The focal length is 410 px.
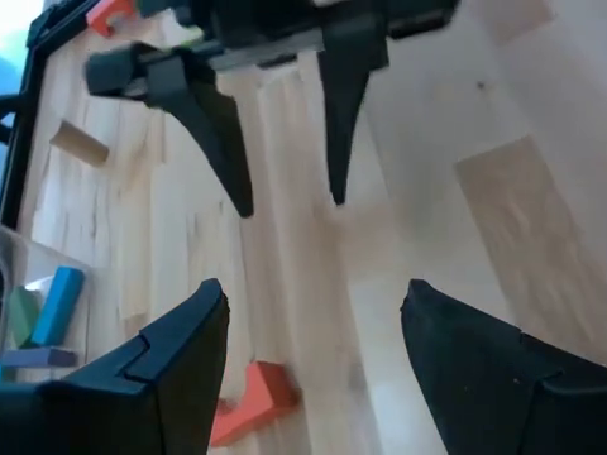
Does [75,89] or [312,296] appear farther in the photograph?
[75,89]

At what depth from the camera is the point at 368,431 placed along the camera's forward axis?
238 millimetres

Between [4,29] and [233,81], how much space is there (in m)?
4.080

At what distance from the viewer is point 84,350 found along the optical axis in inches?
14.25

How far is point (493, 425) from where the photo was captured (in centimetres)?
7.0

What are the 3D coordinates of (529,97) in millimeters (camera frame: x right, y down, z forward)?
(141, -81, 266)

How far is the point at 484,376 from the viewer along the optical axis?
0.236 ft

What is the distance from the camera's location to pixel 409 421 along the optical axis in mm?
231

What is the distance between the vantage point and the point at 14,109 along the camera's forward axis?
55.8cm

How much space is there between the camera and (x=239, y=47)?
7.55 inches

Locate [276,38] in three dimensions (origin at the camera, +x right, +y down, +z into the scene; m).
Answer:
(-0.013, -0.087, 0.188)

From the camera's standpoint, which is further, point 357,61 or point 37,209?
point 37,209

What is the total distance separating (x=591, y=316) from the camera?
0.213 metres

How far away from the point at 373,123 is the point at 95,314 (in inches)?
11.91

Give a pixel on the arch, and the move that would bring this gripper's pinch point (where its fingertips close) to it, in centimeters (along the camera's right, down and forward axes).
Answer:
(257, 398), offset (-3.0, 8.2, 13.2)

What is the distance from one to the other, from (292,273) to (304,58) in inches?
7.81

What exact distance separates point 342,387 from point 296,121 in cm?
21.1

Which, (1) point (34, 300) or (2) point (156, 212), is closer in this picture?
(2) point (156, 212)
